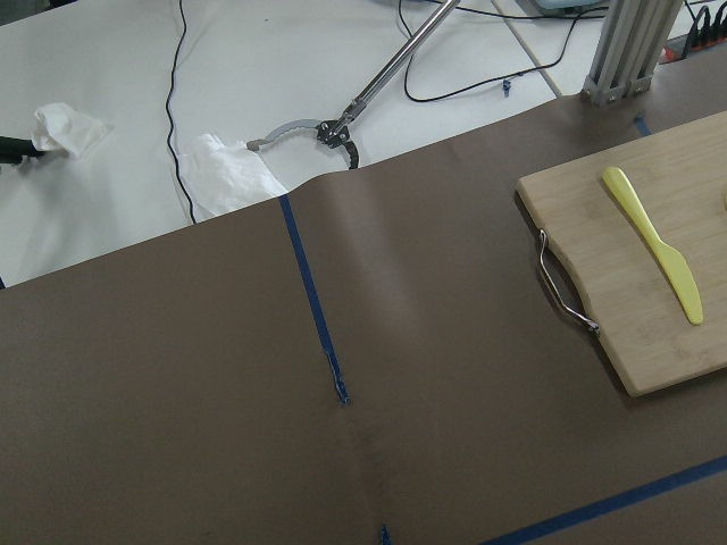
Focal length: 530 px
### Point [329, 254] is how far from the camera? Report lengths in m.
roughly 0.558 metres

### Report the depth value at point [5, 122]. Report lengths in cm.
roughly 87.2 centimetres

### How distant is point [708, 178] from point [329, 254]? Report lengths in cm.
roughly 38.5 centimetres

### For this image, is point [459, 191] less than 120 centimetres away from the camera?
yes

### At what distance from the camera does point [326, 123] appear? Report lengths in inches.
roughly 30.2 inches

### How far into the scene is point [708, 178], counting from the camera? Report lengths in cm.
roughly 52.0 centimetres

